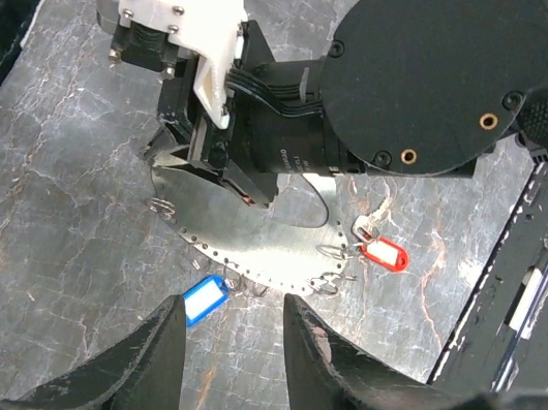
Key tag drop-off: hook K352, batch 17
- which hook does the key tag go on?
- The key tag goes on hook K352.
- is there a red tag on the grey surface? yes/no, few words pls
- Yes, there's a red tag.
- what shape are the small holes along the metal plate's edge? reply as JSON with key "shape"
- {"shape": "round"}
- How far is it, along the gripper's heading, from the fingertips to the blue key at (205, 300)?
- 96 millimeters
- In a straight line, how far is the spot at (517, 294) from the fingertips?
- 385 millimeters
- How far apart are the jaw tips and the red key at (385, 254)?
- 265 millimeters
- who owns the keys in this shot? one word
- Unknown
